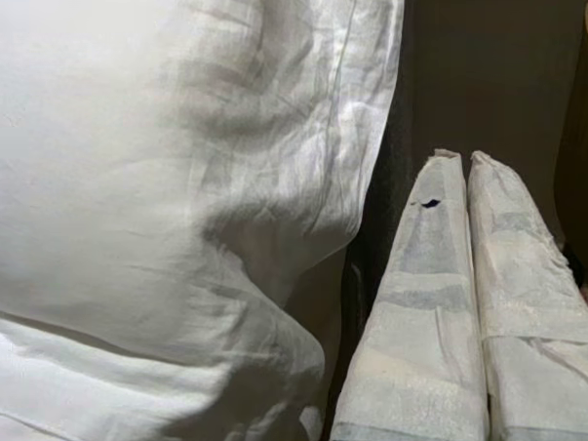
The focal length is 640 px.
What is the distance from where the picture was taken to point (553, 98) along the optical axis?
0.777m

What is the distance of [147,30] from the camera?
0.304 metres

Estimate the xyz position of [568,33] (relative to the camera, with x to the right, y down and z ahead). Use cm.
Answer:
(32.6, -22.3, 70.7)

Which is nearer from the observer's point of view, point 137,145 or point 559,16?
point 137,145

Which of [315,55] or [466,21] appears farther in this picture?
[466,21]

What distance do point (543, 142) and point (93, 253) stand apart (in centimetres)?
71.4

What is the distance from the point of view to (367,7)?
400 millimetres

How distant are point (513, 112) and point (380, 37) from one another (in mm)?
470

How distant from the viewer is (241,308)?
28.4 cm

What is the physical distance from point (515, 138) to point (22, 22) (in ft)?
2.227

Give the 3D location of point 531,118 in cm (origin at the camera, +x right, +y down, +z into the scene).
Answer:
(31.7, -13.7, 80.8)

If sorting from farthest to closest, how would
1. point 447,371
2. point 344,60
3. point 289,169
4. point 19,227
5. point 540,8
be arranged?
point 540,8
point 344,60
point 289,169
point 19,227
point 447,371

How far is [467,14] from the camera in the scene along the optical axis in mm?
723

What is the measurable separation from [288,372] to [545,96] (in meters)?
0.610

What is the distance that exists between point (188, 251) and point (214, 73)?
9.0 cm

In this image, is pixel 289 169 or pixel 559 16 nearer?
pixel 289 169

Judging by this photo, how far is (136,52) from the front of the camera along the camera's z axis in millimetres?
297

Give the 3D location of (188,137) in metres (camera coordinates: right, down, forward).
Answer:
(-0.044, -0.037, 0.287)

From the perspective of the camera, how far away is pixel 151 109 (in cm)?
28.3

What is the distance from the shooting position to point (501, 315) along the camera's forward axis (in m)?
0.086

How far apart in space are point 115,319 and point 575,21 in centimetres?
64.4

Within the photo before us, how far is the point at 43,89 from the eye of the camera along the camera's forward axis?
0.944 ft

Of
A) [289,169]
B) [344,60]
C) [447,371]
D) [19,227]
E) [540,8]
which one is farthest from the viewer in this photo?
[540,8]
